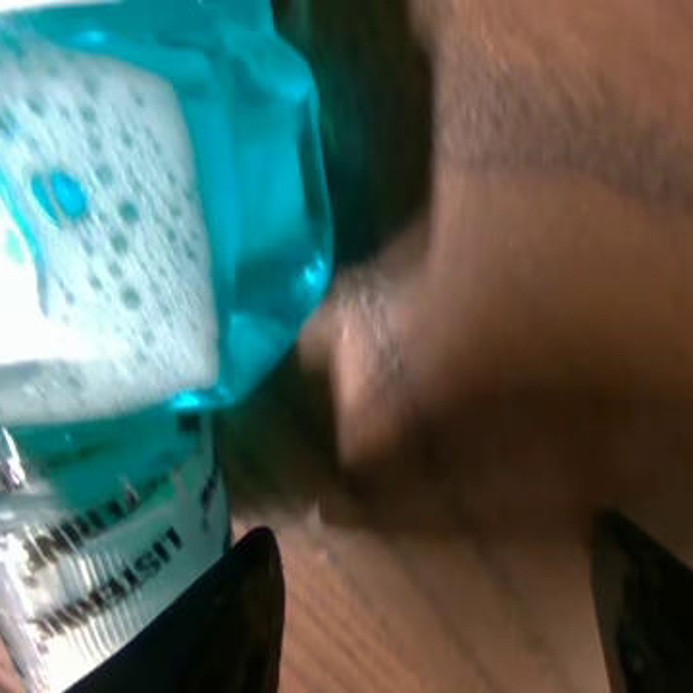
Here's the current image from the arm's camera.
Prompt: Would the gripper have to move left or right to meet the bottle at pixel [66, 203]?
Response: left

